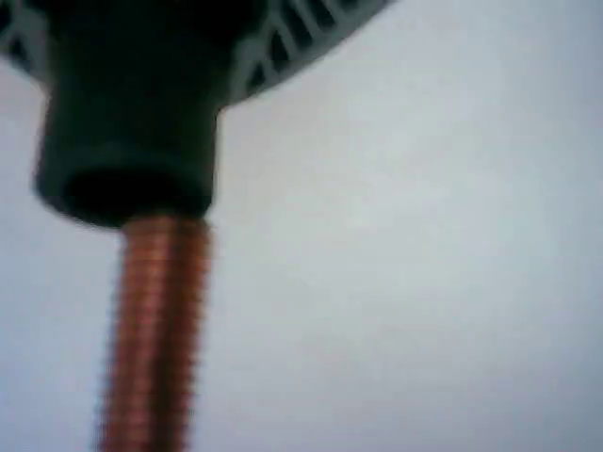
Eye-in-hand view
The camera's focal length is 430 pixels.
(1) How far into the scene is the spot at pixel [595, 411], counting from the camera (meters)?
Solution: Approximately 0.201 meters.
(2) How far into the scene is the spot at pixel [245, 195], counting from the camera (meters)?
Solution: Approximately 0.252 meters.
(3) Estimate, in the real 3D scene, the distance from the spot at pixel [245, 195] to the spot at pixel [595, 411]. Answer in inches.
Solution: Approximately 8.2 inches.
